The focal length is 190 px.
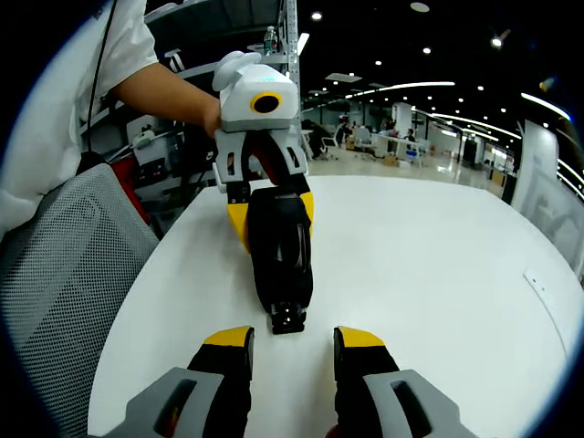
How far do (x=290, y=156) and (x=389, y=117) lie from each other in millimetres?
6188

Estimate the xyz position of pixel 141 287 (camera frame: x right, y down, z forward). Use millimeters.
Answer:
(-178, 66, 167)

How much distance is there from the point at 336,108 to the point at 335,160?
2277 mm

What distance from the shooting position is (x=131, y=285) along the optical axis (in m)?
0.185

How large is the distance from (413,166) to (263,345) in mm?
4680

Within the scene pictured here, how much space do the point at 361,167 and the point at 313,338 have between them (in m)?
3.826

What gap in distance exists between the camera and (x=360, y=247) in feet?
0.747

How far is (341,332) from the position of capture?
0.319 ft

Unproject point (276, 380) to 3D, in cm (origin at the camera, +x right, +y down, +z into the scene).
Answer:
(-1.3, 10.1, 10.3)

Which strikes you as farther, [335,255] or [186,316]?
[335,255]

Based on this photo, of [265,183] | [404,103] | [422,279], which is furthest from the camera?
[404,103]

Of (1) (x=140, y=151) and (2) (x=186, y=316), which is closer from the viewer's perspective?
(2) (x=186, y=316)

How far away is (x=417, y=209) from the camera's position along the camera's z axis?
0.325m

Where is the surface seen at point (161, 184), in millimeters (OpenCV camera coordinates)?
(-794, -281, 936)

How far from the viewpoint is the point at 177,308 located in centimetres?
15.0

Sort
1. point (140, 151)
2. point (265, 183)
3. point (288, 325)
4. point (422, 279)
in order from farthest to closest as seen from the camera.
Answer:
point (140, 151) > point (265, 183) > point (422, 279) > point (288, 325)

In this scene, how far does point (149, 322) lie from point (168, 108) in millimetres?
283

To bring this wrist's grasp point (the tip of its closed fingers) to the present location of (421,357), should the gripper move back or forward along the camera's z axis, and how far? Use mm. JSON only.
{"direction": "back", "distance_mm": 22}

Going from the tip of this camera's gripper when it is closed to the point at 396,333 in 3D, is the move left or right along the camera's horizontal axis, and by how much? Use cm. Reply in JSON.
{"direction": "right", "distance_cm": 7.9}

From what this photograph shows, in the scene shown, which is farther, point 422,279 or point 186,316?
point 422,279

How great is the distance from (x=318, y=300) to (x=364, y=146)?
503.3cm

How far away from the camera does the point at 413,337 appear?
0.395 feet

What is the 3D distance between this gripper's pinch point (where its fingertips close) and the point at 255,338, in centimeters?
4.1

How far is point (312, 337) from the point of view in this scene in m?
0.133

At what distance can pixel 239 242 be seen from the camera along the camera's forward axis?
9.72 inches

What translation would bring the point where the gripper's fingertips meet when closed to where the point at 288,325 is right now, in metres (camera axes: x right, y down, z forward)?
(-0.008, 0.009, 0.008)

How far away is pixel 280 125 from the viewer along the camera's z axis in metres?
0.182
